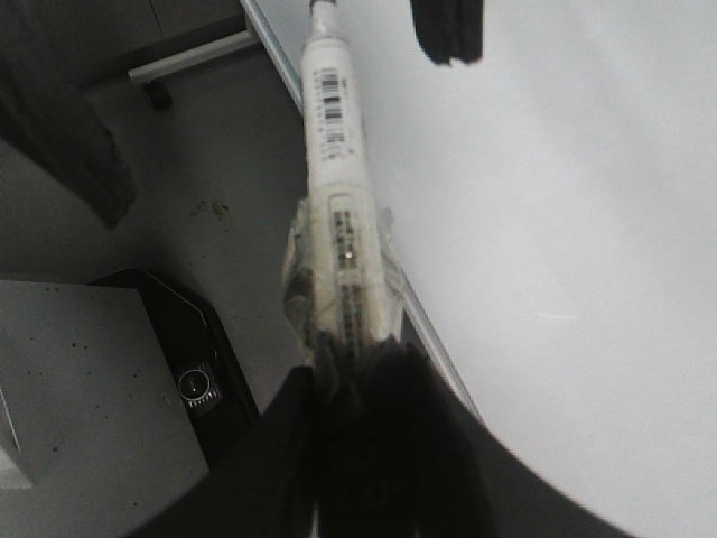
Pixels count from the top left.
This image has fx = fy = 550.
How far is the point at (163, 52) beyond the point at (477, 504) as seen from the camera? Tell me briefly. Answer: About 111.5 centimeters further away.
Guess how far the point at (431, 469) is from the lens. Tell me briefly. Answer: 7.5 centimeters or so.
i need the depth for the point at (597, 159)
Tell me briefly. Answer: 33.1 centimeters, roughly.
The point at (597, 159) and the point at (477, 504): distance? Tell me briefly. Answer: About 30.8 centimeters.
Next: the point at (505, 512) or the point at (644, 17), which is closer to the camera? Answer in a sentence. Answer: The point at (505, 512) is nearer the lens.
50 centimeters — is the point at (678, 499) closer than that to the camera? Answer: yes
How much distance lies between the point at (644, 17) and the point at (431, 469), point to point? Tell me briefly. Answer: Somewhere around 31.5 centimeters.
